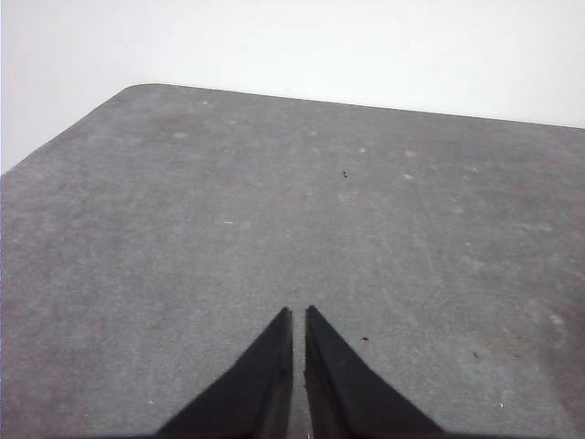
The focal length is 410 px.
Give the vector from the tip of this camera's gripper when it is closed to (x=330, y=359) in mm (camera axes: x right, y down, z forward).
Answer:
(6, 1, -34)

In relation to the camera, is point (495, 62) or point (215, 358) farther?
point (495, 62)

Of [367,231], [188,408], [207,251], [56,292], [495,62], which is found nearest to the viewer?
[188,408]

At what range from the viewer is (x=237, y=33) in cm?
66.4

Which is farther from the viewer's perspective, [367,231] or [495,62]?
[495,62]

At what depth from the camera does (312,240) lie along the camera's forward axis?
14.41 inches

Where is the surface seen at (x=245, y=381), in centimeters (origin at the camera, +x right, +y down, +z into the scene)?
(-1.1, 3.2, 8.2)

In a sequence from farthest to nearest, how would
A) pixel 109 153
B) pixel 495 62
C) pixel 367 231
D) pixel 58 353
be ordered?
pixel 495 62 → pixel 109 153 → pixel 367 231 → pixel 58 353

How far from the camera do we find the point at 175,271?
0.314 metres

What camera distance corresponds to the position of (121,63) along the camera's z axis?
68.8 centimetres

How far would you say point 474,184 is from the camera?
49.7 centimetres

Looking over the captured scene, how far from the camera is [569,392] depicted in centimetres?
25.6

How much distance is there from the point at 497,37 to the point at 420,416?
2.404 feet

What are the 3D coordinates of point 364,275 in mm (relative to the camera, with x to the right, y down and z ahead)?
(52, 45, 332)

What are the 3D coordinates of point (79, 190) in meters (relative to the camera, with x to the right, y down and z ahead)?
(-0.210, -0.028, 0.399)

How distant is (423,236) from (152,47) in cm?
54.2

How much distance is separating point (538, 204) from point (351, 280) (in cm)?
27.6

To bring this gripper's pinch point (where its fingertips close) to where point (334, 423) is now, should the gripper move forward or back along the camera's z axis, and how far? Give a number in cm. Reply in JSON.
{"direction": "back", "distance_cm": 4.6}

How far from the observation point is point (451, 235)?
0.395 m

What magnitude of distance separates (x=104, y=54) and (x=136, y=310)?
56.0 centimetres

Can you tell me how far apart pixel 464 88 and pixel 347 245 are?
0.482 metres

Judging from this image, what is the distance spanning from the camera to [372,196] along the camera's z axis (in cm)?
44.7

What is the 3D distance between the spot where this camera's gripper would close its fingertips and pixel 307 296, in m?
0.183

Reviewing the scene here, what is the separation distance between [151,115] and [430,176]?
1.269 ft

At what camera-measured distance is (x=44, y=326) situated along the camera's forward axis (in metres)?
0.260

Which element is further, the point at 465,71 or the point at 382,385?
the point at 465,71

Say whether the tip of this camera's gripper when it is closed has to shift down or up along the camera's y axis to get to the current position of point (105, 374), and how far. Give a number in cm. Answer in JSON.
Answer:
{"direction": "down", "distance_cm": 5.8}
